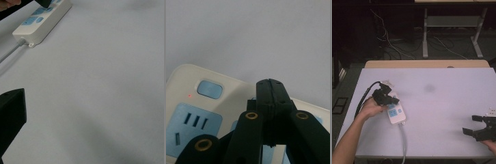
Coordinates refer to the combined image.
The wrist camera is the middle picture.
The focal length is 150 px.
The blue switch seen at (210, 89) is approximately 0.5 in in width.
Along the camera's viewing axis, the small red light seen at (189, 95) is 4.4 in out.
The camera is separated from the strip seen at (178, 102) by 4.2 in.
